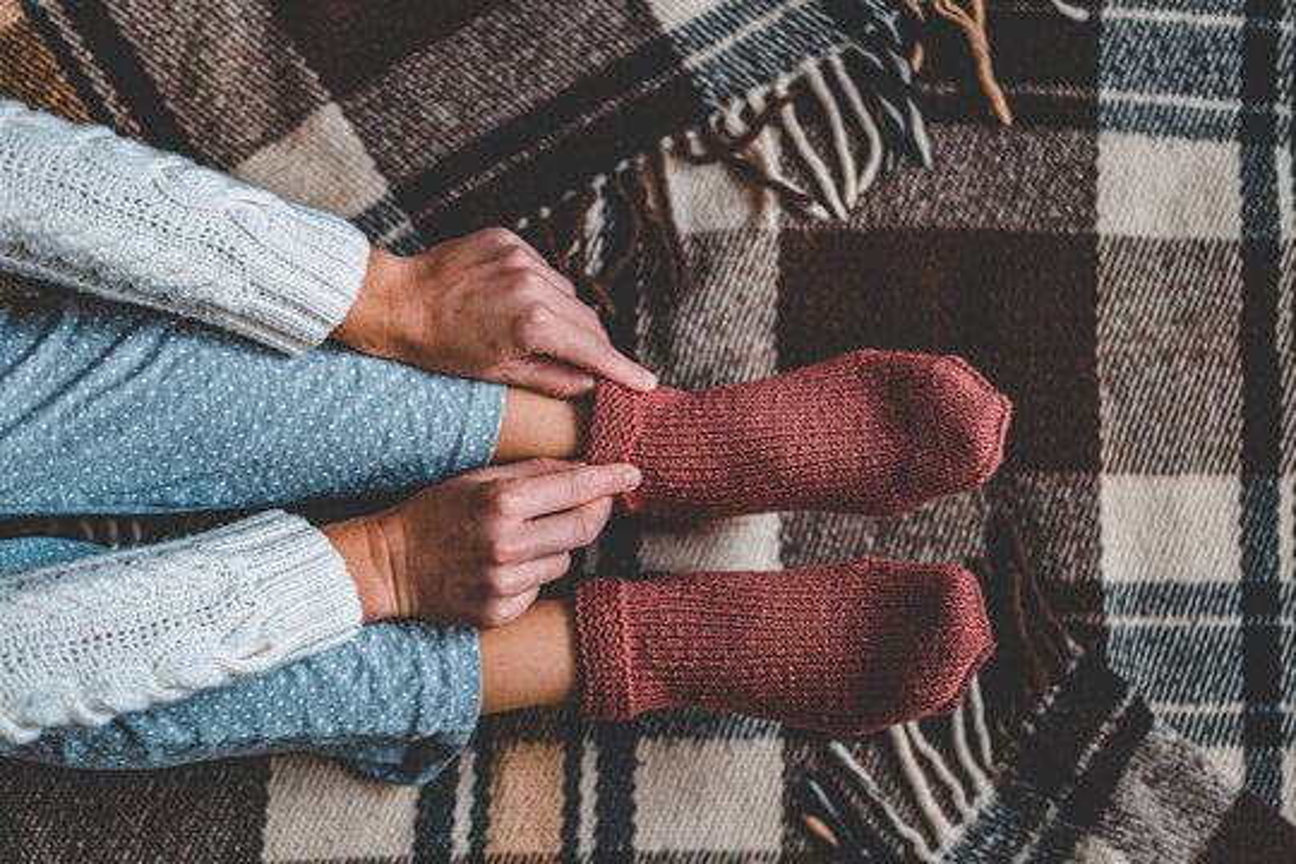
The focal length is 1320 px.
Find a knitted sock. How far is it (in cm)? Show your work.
Location: (805, 438)
Endpoints: (589, 452), (1006, 423)
Apparent size = sqrt((1006 - 589)^2 + (452 - 423)^2) = 418 px
Real size: about 22.5 cm
Depth = focal length * real size / apparent size = 1320 * 22.5 / 418 = 71.1 cm
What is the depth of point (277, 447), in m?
0.669
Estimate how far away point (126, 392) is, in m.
0.649
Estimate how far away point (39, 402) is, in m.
0.646
